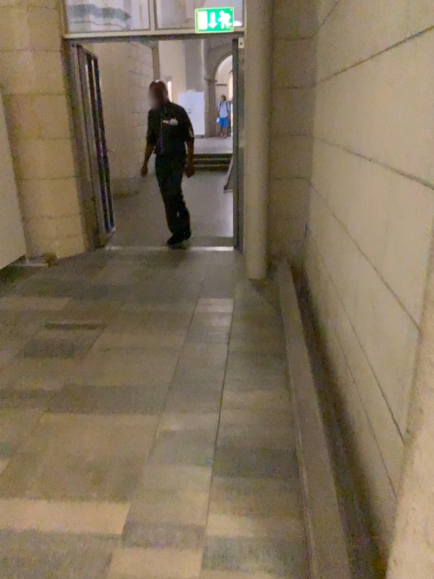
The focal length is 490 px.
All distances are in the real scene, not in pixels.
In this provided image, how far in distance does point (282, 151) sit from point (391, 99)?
10.4ft

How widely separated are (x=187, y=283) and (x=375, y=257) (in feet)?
8.72

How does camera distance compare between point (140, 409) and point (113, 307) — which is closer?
point (140, 409)

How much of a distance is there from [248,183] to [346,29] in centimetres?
181

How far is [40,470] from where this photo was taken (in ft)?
6.86

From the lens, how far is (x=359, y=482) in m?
2.09

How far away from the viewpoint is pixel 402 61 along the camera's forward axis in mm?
1529

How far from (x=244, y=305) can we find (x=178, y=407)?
4.79 feet

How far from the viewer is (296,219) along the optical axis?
4676 mm

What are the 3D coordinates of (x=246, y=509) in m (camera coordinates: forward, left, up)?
(1.87, -0.12, -0.87)

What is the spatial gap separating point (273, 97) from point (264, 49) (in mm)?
817

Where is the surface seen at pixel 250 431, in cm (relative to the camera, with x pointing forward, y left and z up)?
(232, -17, -71)

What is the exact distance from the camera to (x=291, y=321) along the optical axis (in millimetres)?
3416

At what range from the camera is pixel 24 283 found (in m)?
4.43

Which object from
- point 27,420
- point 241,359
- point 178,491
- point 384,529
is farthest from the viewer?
point 241,359

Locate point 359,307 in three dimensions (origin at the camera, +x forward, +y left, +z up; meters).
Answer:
(2.16, -0.64, -0.11)

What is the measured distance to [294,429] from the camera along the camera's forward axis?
7.62ft

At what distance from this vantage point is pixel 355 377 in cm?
225

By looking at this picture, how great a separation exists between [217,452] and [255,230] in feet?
8.11

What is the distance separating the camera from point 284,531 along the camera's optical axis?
176cm

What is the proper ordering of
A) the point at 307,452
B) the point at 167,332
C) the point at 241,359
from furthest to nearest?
the point at 167,332
the point at 241,359
the point at 307,452

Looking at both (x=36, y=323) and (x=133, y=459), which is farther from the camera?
(x=36, y=323)

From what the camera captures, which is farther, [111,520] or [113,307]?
[113,307]
